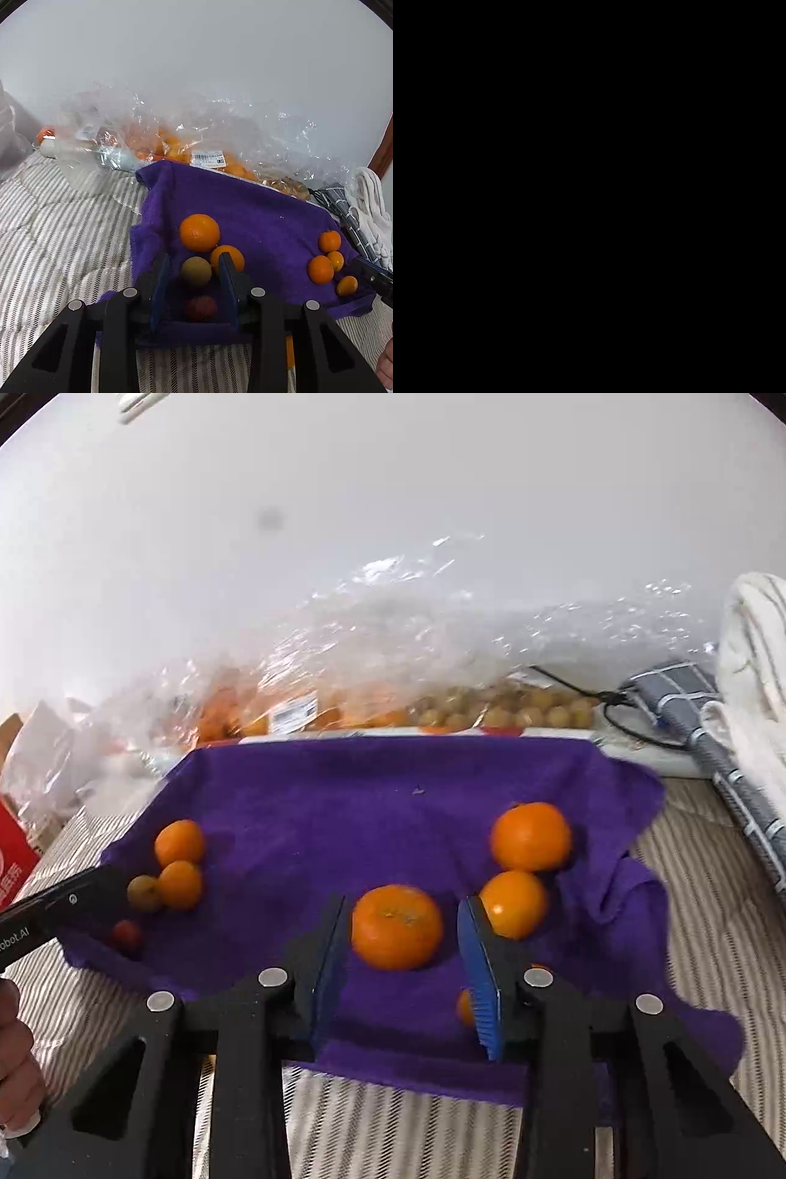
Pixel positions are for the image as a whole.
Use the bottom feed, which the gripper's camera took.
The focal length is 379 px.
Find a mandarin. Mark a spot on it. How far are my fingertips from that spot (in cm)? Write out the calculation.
Where the fingertips would meet: at (405, 912), depth ≈ 12.9 cm
Mandarin: at (397, 926), depth ≈ 15.5 cm
Forward = object depth − fingertip depth = 15.5 − 12.9 = 2.6 cm
Right of the fingertips ≈ -0.3 cm
Down from the fingertips ≈ 1.4 cm
Distance = √(forward² + right² + down²) = √(2.6² + (-0.3)² + 1.4²) = 3.0 cm
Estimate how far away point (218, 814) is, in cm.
27.9
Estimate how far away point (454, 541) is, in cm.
25.3
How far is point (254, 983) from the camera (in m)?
0.074
